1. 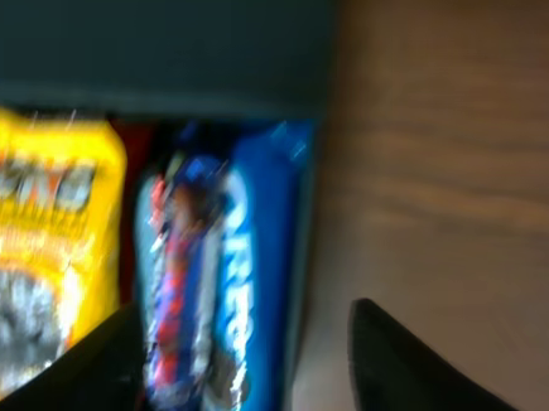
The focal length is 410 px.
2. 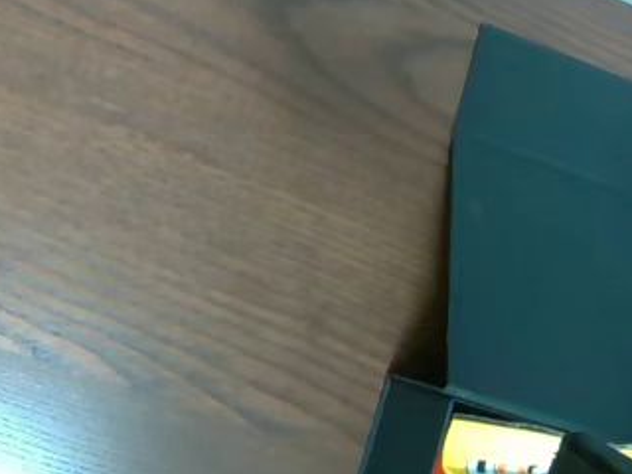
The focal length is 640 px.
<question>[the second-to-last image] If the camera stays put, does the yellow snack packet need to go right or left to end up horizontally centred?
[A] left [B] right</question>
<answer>B</answer>
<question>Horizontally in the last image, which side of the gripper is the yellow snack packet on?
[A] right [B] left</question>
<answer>A</answer>
